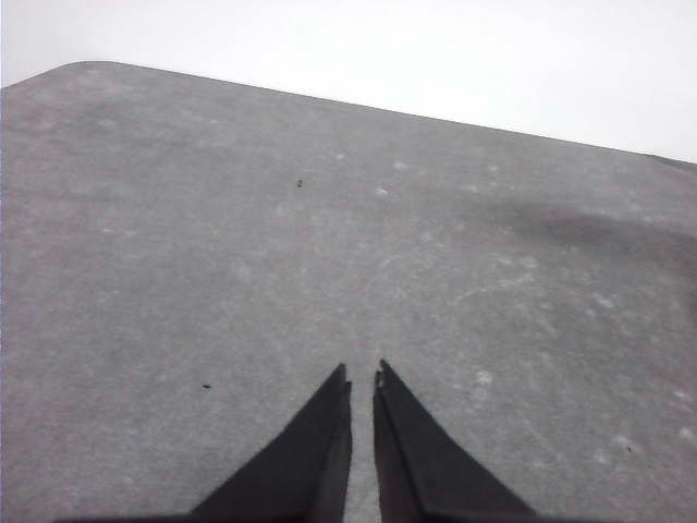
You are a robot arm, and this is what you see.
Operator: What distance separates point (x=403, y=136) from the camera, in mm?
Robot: 621 millimeters
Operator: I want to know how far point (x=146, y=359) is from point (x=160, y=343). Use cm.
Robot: 1.2 centimeters
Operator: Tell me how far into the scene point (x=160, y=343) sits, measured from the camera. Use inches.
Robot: 10.7 inches
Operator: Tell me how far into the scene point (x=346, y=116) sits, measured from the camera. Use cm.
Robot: 65.5 centimeters
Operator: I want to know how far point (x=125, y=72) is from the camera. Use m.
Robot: 0.659 meters
